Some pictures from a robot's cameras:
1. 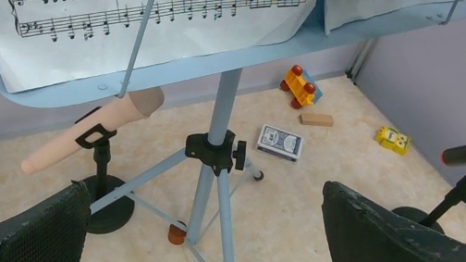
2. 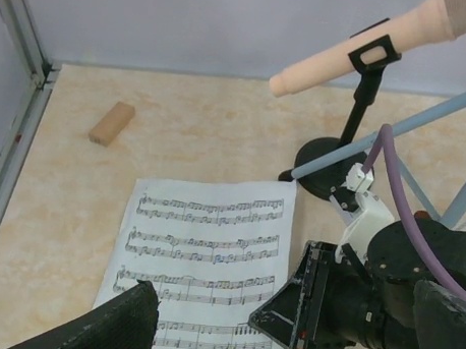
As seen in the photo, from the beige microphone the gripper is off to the left.
